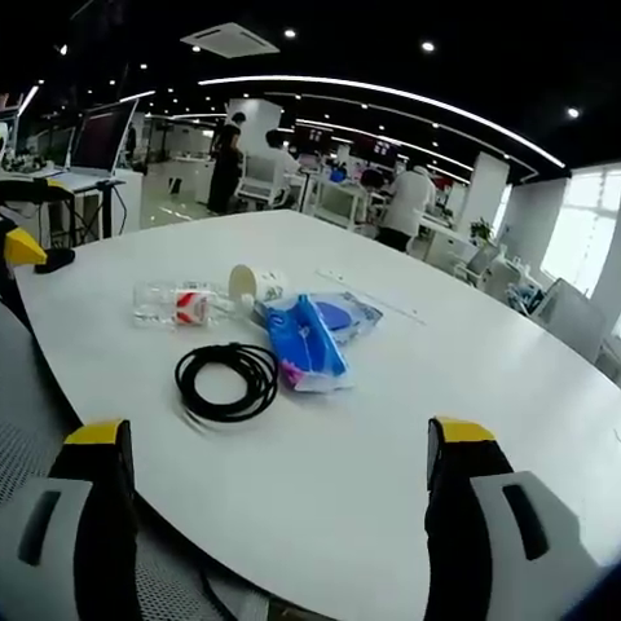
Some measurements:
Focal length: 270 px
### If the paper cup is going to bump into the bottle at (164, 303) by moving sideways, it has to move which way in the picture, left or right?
left

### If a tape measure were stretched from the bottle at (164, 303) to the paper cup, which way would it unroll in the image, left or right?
right

